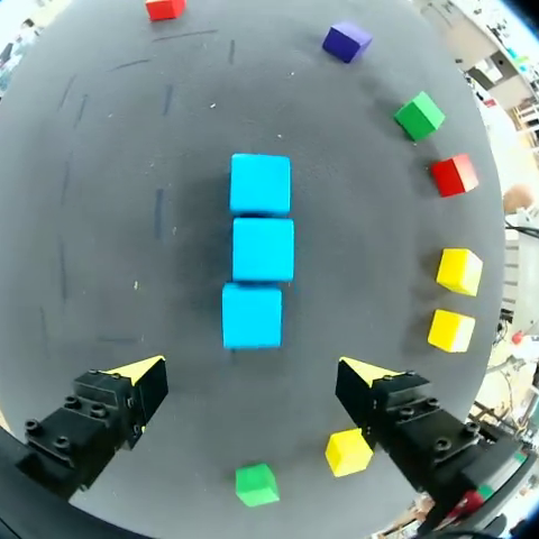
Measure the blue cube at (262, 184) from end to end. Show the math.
True size ≈ 3.0 cm
Edges: (230, 184), (290, 184)
Size in pixels = 290 − 230 = 60 px
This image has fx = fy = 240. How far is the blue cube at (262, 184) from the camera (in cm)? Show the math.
Distance = focal length × true size ÷ size in pixels = 240 × 3.0 ÷ 60 = 12.0 cm
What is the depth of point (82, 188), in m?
0.13
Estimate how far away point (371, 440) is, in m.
0.06
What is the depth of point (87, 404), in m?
0.06
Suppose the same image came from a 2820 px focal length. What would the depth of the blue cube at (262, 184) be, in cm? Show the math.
Distance = focal length × true size ÷ size in pixels = 2820 × 3.0 ÷ 60 = 141.0 cm
